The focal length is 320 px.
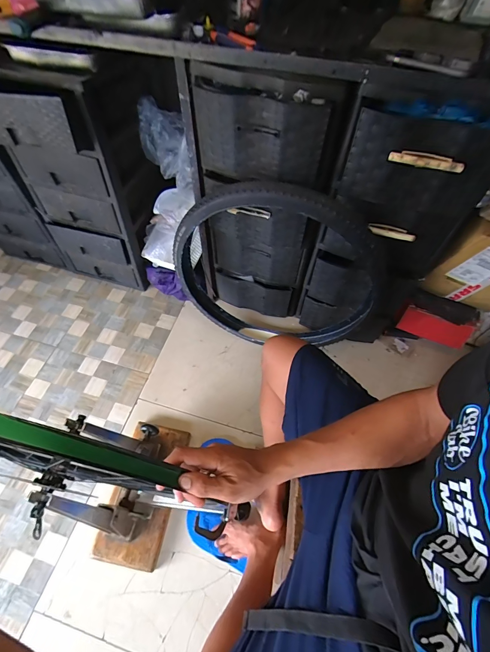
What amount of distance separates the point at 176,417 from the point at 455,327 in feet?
3.398

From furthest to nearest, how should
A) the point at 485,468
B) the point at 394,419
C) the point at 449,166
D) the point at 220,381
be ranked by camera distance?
1. the point at 220,381
2. the point at 449,166
3. the point at 394,419
4. the point at 485,468

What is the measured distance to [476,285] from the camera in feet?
3.190

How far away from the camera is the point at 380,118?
0.618m

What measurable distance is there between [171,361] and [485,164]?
42.51 inches

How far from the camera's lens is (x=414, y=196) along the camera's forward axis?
70.0 cm

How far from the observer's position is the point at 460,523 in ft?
0.840

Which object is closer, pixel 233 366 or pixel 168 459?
pixel 168 459

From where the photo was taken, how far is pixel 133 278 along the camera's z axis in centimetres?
137.1

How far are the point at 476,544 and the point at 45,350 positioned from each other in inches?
54.85

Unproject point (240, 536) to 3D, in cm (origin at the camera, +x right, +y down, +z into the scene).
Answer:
(-1.1, 55.0, 83.0)

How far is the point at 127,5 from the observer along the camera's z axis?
0.558 meters

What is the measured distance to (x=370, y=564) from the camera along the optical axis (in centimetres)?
41.9

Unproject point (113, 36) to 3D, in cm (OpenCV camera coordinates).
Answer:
(-26.8, -58.9, 64.8)

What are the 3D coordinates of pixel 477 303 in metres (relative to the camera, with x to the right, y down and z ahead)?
(0.768, -0.076, 1.050)

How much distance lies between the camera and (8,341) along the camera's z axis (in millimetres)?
1270

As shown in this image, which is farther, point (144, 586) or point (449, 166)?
point (144, 586)

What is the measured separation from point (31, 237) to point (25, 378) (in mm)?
590

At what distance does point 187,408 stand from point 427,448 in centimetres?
85.4

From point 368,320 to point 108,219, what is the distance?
0.953 metres

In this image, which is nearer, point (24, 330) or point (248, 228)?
point (248, 228)

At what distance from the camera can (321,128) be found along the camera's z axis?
69.0 centimetres

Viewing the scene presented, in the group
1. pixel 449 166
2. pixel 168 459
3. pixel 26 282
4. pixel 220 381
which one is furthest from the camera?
pixel 26 282
